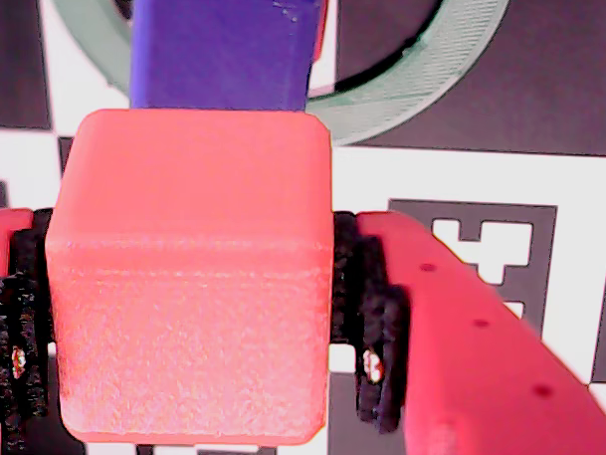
Find the distance between the surface at (368, 162) and the camera. Measure in cm. A rough figure will do. Reply in plain English. -> That's 13 centimetres.
Say whether the surface at (11, 160) is located less than 5.8 centimetres from the camera that shot this. -> No.
Give me the range from the camera to the surface at (570, 14). Measure in cm. A rough figure will do. Reply in plain English. -> It's roughly 11 centimetres from the lens.
What's the camera's distance to the surface at (333, 54)? Measure in cm. A rough figure will do. Reply in plain English. -> Roughly 12 centimetres.
